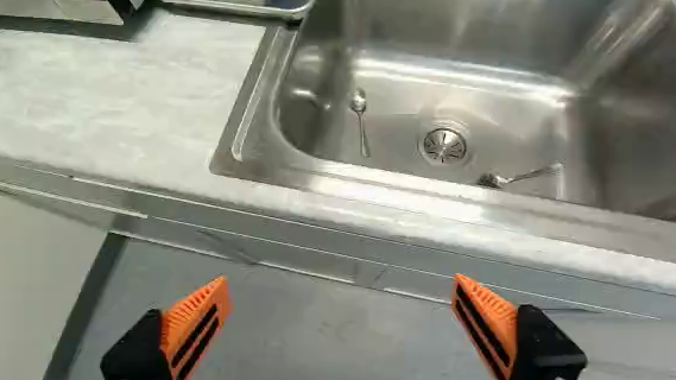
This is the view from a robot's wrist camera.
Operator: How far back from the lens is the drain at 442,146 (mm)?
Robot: 582 mm
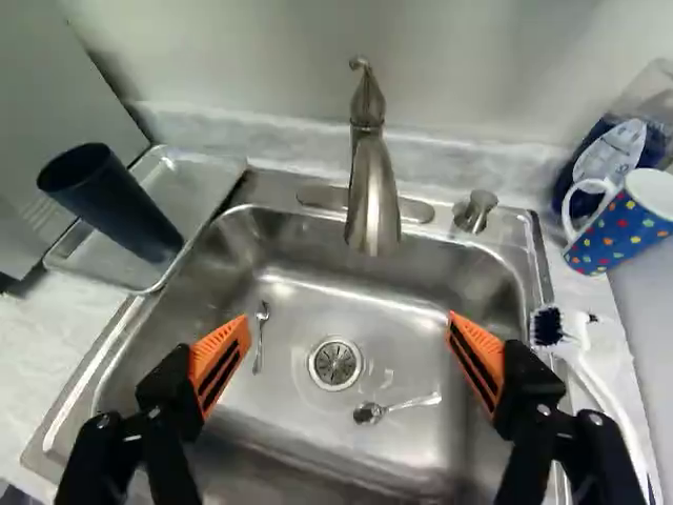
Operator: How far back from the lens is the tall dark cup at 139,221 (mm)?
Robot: 350 mm
